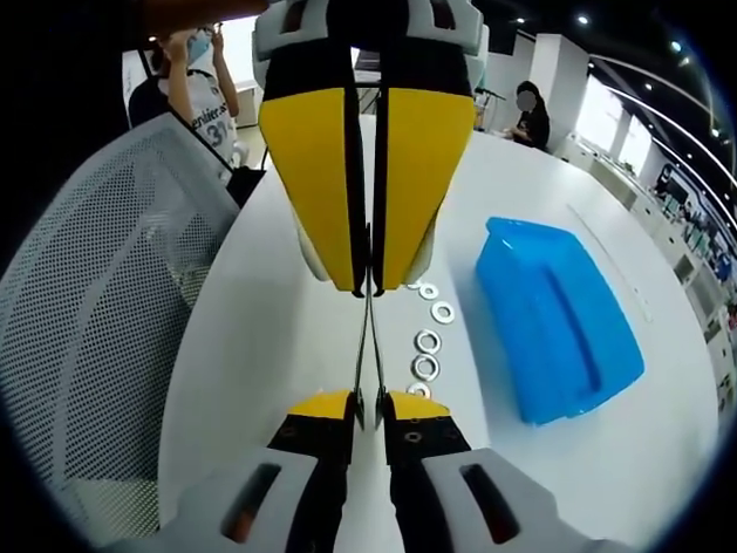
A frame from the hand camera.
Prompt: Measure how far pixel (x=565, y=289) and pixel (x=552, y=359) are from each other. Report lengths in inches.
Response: Just about 5.7 in.

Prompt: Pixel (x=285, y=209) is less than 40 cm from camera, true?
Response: Yes

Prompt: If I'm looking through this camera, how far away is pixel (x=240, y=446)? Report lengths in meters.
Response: 0.108 m.

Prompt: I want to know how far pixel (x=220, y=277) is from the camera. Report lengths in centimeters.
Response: Roughly 19.4 cm.

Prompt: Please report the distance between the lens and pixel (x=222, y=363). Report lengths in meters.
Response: About 0.143 m.

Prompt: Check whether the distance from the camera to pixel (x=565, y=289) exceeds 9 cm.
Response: Yes

